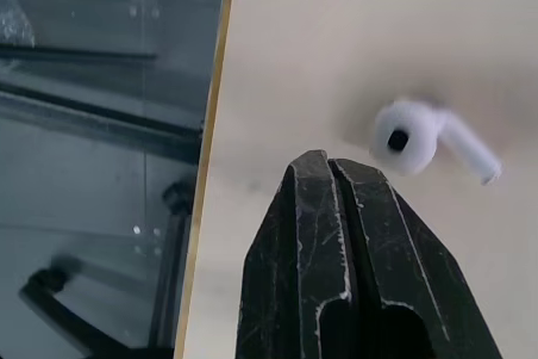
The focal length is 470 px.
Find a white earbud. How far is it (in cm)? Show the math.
Location: (408, 130)
Edge pixels: (374, 133), (485, 146)
Apparent size = sqrt((485 - 374)^2 + (146 - 133)^2) = 112 px
Real size ≈ 2.5 cm
Depth = focal length * real size / apparent size = 470 * 2.5 / 112 = 10.5 cm
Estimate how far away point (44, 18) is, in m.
0.847
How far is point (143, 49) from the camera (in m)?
0.847
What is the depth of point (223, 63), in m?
0.113
